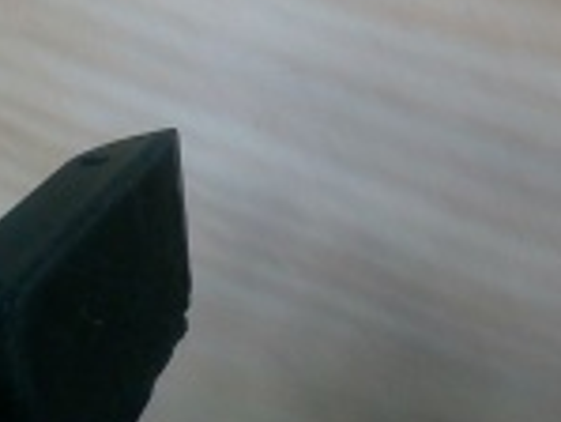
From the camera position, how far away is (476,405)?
11.8 centimetres

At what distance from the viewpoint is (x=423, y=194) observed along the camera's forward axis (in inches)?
5.22

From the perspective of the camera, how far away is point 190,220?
138mm

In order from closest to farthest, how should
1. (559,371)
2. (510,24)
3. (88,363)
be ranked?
(88,363) < (559,371) < (510,24)

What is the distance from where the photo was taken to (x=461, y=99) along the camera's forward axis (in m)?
0.138

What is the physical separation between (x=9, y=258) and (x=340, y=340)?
0.209 feet

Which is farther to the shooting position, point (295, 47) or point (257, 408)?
point (295, 47)

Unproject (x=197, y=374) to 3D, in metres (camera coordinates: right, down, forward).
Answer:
(-0.011, 0.024, 0.127)

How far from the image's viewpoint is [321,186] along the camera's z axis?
0.447ft

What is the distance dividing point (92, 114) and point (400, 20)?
0.187 feet

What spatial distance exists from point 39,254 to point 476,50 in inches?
3.69

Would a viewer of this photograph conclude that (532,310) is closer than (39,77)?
Yes

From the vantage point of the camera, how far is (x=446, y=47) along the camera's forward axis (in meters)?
0.143

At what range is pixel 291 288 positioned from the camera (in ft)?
0.428

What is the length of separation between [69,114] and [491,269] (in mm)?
77

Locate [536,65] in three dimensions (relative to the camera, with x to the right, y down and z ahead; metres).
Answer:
(0.045, -0.026, 0.139)

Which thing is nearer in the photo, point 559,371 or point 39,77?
point 559,371

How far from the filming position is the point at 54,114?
15.0cm

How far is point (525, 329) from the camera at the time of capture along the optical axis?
0.121 m

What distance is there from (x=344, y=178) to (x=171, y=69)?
3.9 cm

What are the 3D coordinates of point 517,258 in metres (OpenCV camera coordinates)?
(0.037, 0.008, 0.126)

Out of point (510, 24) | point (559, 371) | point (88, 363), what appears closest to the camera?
point (88, 363)
